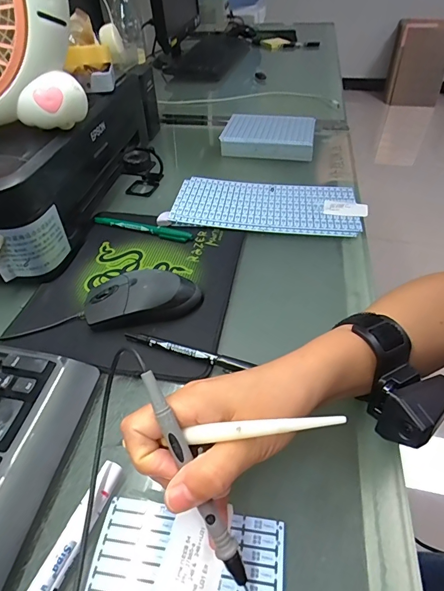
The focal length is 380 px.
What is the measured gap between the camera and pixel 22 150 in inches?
16.68

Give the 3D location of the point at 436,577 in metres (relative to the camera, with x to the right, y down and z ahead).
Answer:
(0.233, 0.306, 0.409)

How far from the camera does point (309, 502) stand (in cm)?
25.4

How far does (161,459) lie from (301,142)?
551 millimetres

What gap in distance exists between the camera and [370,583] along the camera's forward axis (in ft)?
0.730

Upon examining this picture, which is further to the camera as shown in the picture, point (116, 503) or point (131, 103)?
point (131, 103)

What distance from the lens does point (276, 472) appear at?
0.267 meters

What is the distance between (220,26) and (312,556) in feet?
5.285

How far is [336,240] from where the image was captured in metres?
0.465

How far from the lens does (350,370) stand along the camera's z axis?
255mm

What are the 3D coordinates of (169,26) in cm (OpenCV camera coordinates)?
(-17.0, -87.9, 122.9)

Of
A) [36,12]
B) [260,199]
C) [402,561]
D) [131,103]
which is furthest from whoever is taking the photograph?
[131,103]

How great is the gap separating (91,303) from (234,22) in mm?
1470

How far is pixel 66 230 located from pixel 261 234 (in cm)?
23.3

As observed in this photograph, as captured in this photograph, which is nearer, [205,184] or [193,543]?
[193,543]

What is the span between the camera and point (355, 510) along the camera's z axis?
0.828 ft

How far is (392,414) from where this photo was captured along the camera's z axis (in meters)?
0.249

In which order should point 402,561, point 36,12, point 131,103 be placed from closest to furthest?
point 402,561 < point 36,12 < point 131,103

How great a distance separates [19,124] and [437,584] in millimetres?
671

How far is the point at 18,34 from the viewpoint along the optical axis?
0.345m

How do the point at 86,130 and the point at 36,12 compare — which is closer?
the point at 36,12

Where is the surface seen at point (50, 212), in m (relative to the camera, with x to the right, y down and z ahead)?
(-0.181, -0.088, 0.398)

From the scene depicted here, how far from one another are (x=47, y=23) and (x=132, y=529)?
1.422 feet
